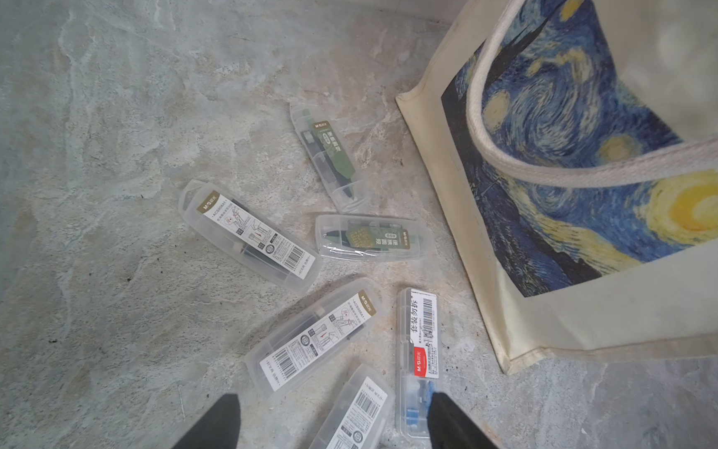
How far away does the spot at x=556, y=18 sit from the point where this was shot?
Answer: 22.2 cm
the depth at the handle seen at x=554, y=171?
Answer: 19.2 cm
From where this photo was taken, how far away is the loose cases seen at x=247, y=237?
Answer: 25.4 cm
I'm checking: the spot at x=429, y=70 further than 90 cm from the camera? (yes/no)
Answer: no
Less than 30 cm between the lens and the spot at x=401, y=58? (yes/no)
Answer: no
